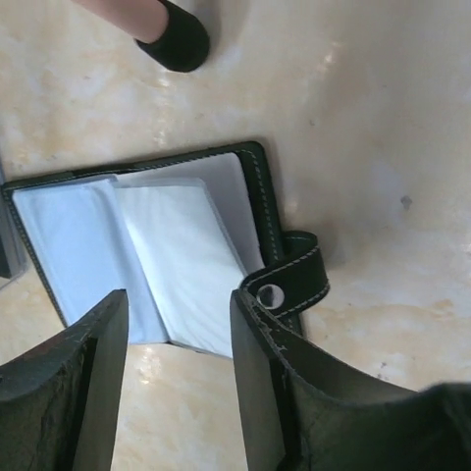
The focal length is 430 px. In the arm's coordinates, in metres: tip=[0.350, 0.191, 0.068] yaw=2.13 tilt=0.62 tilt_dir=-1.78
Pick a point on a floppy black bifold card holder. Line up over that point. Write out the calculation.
Floppy black bifold card holder: pixel (287, 284)
Where the gripper would land: (216, 258)
Error right in the picture: about 0.032 m
Error up in the picture: about 0.000 m
Picture right, in the arm's axes = (cos(yaw), sin(yaw)) = (cos(2.13), sin(2.13)) = (-0.531, 0.848)
Picture up, in the arm's axes = (-sin(yaw), cos(yaw)) = (-0.848, -0.531)
Move = error right * picture right + error up * picture up = 0.032 * (-0.531, 0.848) + 0.000 * (-0.848, -0.531) = (-0.017, 0.027) m
New position = tip + move = (0.350, 0.191) + (-0.017, 0.027) = (0.333, 0.218) m
Distance to move = sqrt((-0.017)^2 + 0.027^2) = 0.032 m
Lined up before the move (within 0.02 m)? 0.032 >= 0.02, so no
